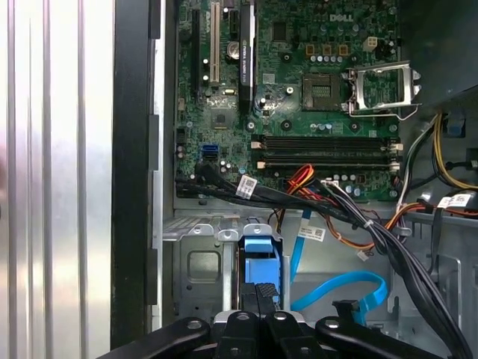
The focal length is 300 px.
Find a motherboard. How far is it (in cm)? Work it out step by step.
Pixel: (266, 66)
Opposite edges: (176, 98), (396, 101)
Apparent size = sqrt((396 - 176)^2 + (101 - 98)^2) = 220 px
Real size: about 24.1 cm
Distance from the camera = focal length * real size / apparent size = 300 * 24.1 / 220 = 32.9 cm
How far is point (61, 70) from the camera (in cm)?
33.8
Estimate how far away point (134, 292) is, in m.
0.162
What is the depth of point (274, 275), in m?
0.182
